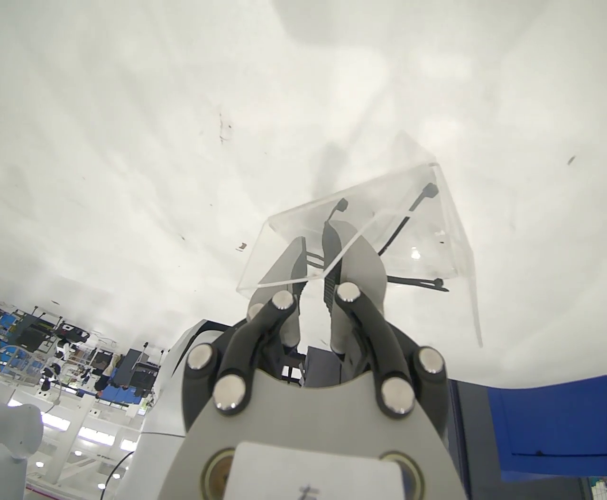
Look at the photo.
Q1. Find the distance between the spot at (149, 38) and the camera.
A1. 6.5 centimetres

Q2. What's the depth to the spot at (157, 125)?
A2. 8.9 centimetres

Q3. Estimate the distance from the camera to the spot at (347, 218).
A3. 11.6 centimetres

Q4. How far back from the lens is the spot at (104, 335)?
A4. 335.6 centimetres

